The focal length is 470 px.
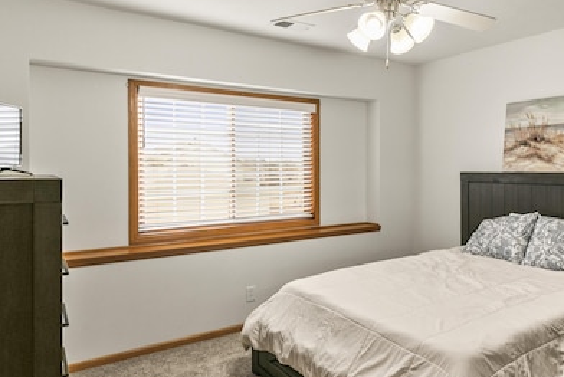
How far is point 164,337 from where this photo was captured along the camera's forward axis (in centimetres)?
369

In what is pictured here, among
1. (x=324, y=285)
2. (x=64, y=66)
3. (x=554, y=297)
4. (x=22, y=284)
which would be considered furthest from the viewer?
(x=64, y=66)

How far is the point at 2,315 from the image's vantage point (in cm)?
124

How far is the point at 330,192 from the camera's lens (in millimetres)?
4724

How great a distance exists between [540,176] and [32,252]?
11.8ft

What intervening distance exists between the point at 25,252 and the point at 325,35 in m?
3.16

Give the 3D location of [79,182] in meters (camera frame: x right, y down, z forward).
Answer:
(-1.41, -0.03, 3.59)

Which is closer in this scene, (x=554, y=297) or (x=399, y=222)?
(x=554, y=297)

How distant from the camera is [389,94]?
480cm

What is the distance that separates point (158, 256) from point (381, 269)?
1.66m

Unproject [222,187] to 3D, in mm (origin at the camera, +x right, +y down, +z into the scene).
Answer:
(-499, 3, 4235)

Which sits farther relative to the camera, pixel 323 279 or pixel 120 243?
pixel 120 243

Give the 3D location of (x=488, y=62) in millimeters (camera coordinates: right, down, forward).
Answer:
(1875, -1140, 4162)

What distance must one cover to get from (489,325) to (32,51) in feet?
10.3

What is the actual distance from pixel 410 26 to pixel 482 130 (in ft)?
7.31

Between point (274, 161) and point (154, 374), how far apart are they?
83.0 inches

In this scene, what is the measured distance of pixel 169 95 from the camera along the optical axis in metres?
3.96

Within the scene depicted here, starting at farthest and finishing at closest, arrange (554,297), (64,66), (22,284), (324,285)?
(64,66) > (324,285) > (554,297) > (22,284)

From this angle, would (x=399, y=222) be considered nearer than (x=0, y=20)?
No

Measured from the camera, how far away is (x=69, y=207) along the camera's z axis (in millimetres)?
3559

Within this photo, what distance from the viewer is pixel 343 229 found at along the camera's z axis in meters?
4.56

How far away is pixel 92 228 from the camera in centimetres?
365

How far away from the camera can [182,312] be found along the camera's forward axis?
148 inches
